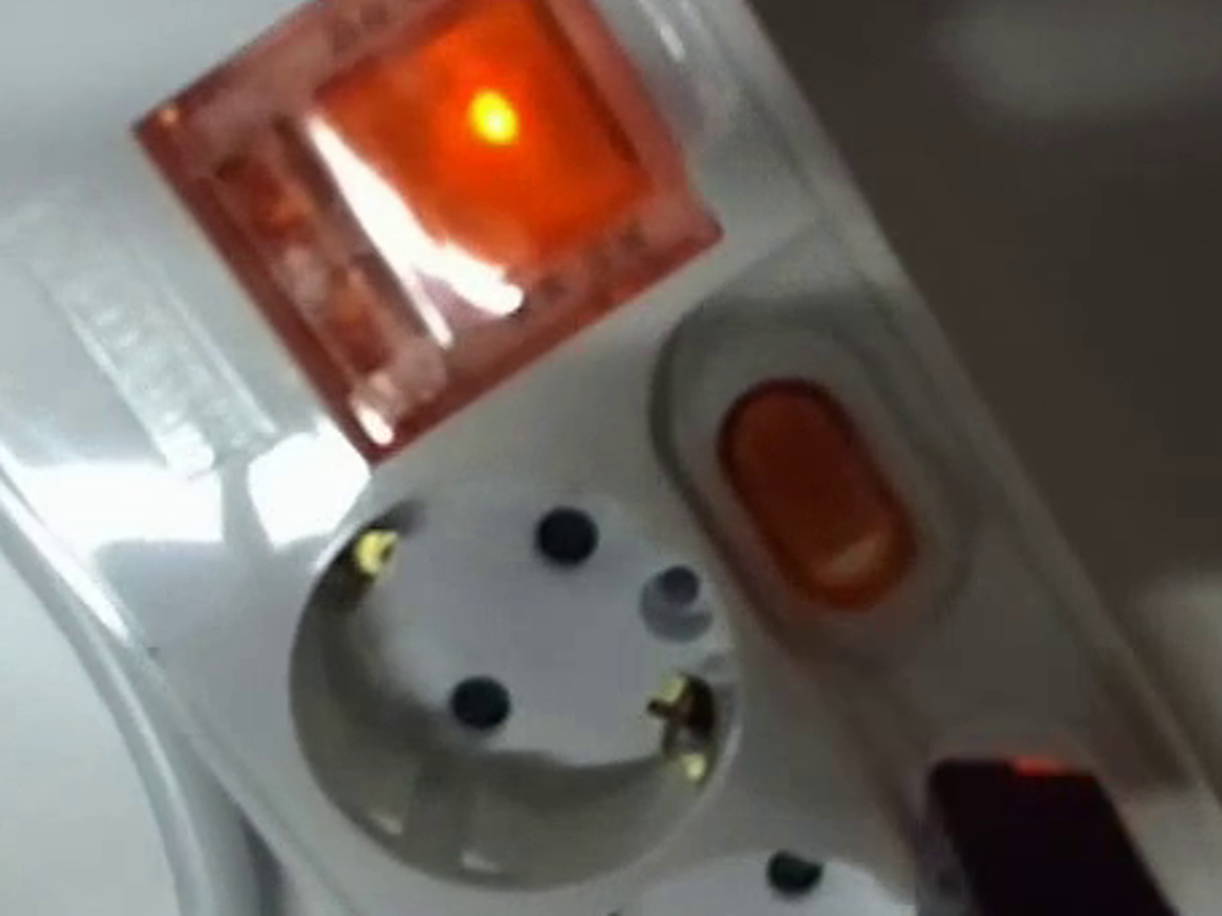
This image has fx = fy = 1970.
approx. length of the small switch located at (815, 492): 2 cm
